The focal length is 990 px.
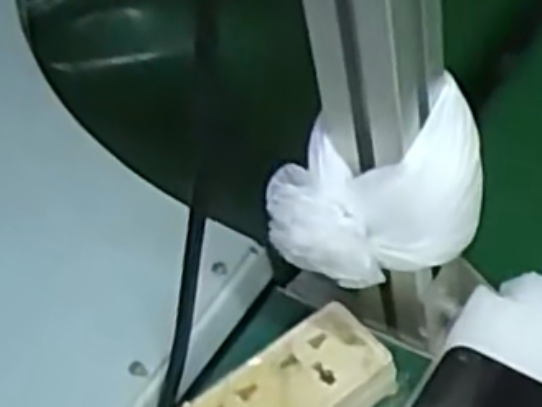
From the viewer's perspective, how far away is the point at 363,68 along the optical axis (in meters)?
0.392

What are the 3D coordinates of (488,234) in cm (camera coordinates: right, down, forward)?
(16.9, 2.4, 75.4)

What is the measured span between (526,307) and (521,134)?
27.1 cm

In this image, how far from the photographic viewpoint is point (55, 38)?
79.6cm

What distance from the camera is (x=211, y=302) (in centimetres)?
55.3

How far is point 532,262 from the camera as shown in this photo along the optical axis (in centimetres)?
76.4

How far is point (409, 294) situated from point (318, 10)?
187 millimetres

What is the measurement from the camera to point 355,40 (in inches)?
15.06

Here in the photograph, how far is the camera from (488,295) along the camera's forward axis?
1.721 feet

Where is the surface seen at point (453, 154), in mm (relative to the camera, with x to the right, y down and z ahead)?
(81, -22, 431)

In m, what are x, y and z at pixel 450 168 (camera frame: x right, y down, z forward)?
(0.080, -0.015, 0.434)

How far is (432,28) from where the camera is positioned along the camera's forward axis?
39.6 cm

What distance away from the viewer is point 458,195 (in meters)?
0.447

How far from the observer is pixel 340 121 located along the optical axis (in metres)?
0.431
